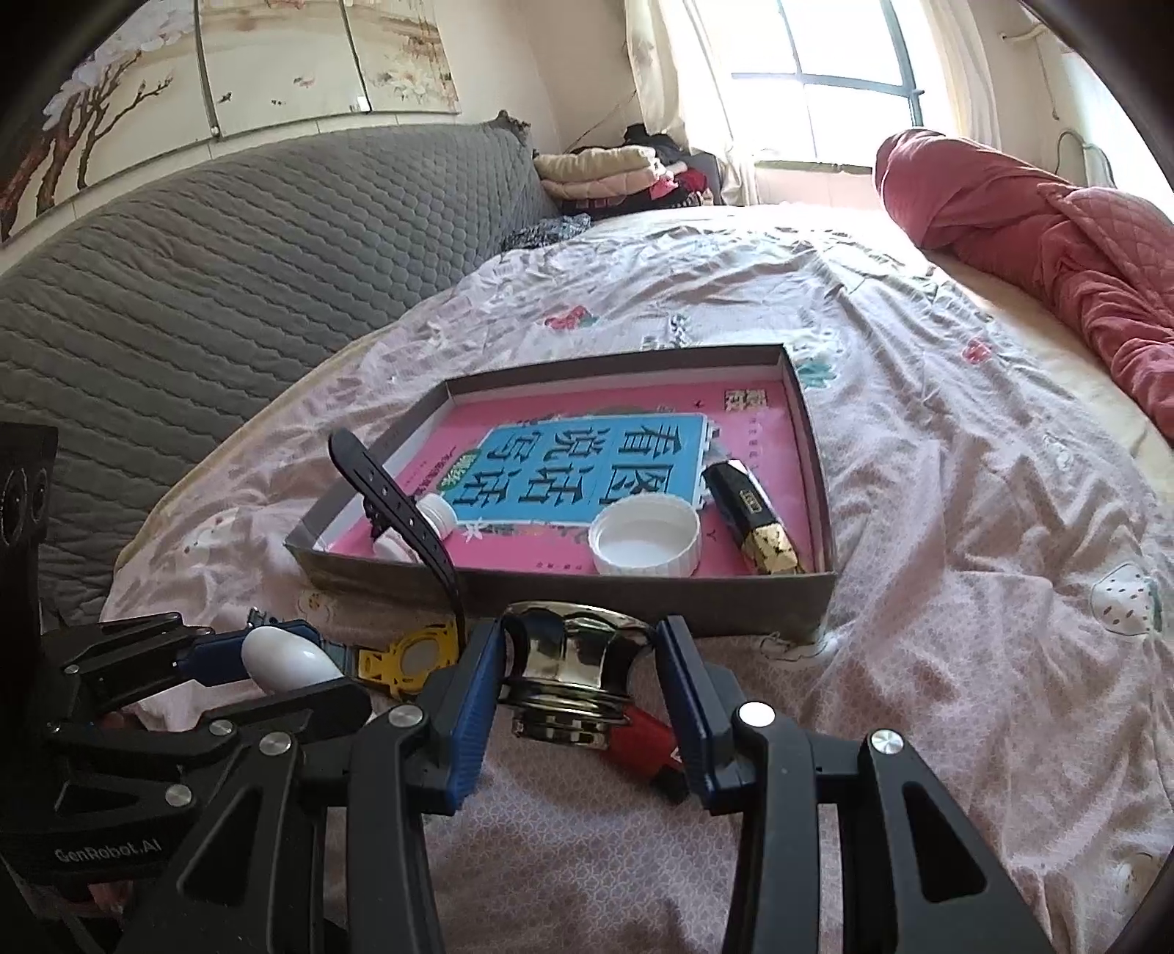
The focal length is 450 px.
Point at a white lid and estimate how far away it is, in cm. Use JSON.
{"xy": [650, 534], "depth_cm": 20.3}
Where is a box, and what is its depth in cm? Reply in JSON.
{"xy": [748, 392], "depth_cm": 30.5}
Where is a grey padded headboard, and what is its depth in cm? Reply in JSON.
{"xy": [287, 216], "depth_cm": 62.1}
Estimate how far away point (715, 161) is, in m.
1.87
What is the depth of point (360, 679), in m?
0.19
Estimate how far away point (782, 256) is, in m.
0.58
